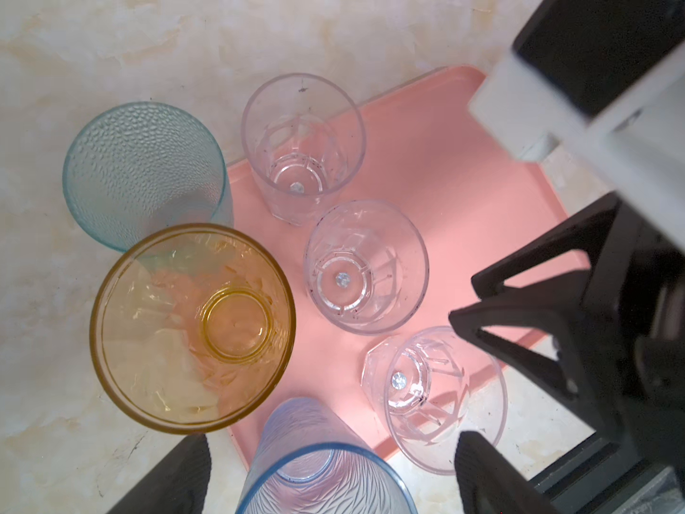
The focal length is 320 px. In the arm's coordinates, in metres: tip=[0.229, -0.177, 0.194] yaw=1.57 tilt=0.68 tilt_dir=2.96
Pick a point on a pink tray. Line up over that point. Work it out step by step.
Pink tray: pixel (478, 200)
Where the gripper would land: (296, 379)
Gap right in the image ≈ 0.186 m
Gap up in the image ≈ 0.161 m
Image right, in the arm's axes = (cos(yaw), sin(yaw)) = (cos(1.57), sin(1.57)) = (0.001, 1.000)
Image up, in the arm's axes = (-sin(yaw), cos(yaw)) = (-1.000, 0.001)
Move = gap right × image right + gap up × image up = 0.186 × (0.001, 1.000) + 0.161 × (-1.000, 0.001) = (-0.161, 0.186) m
Goal = tip + move = (0.229, -0.177) + (-0.161, 0.186) = (0.068, 0.009) m
Distance to move = √((-0.161)² + 0.186²) = 0.246 m
Already lined up (within 0.02 m)? 0.246 ≥ 0.02, so no
